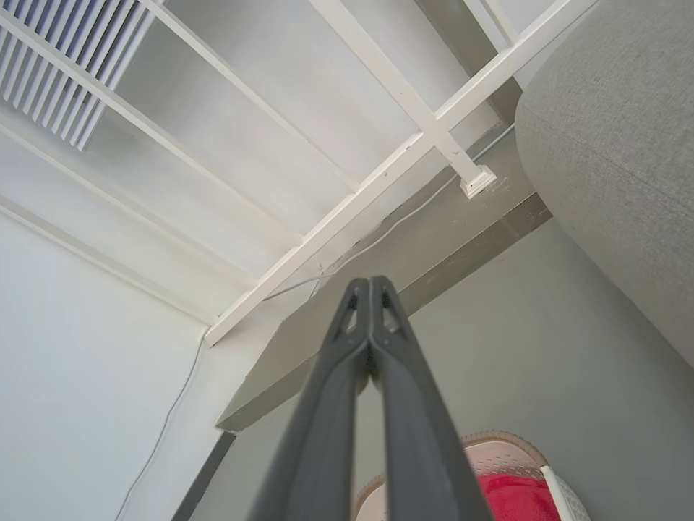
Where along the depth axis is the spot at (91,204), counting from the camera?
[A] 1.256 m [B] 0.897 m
[B]
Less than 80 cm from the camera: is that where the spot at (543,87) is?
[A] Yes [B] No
[A]
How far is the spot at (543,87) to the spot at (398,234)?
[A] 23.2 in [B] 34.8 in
[A]
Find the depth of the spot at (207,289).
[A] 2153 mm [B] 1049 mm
[B]
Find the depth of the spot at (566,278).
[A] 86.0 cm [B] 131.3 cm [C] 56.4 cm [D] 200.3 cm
[C]
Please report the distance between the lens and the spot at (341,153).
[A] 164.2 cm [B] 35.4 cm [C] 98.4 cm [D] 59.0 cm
[C]
